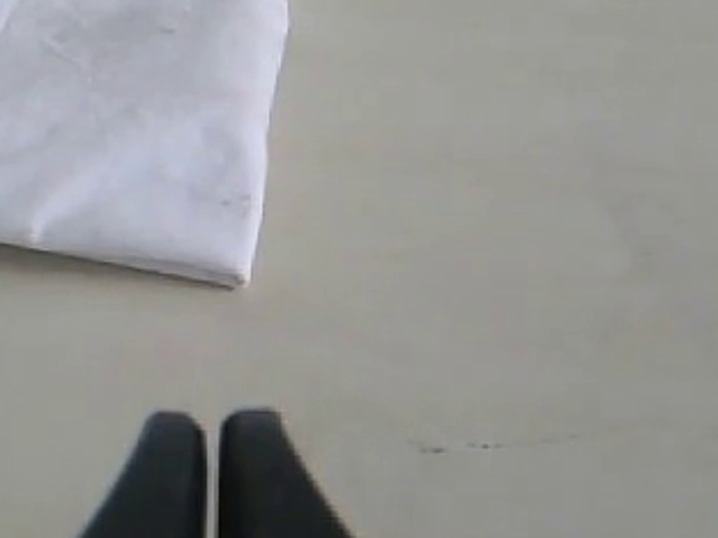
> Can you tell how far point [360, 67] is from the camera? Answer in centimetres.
52.1 centimeters.
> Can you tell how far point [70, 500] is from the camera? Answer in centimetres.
32.2 centimeters.
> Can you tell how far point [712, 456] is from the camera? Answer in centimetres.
36.3 centimeters.
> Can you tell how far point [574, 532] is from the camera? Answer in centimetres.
33.5 centimeters.
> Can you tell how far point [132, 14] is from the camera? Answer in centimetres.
47.3 centimeters.
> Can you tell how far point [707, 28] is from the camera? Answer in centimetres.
57.9 centimeters.
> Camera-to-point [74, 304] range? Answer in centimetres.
38.2 centimeters.
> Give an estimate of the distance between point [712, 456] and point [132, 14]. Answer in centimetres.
28.2 centimeters.
